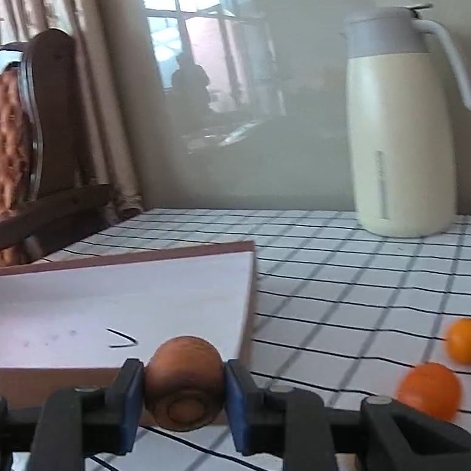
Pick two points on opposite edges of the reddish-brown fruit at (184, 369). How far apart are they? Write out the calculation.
Real size ~ 2.8 cm
Edges: (184, 336), (184, 431)
Size in pixels = 431 - 336 = 95 px
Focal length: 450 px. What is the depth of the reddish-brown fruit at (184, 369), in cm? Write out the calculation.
Distance from the camera = focal length * real size / size in pixels = 450 * 2.8 / 95 = 13.3 cm
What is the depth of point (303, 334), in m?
0.35
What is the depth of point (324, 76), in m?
0.61
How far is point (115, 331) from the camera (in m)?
0.41
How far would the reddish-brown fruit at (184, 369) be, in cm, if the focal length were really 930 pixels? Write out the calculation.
Distance from the camera = focal length * real size / size in pixels = 930 * 2.8 / 95 = 27.4 cm
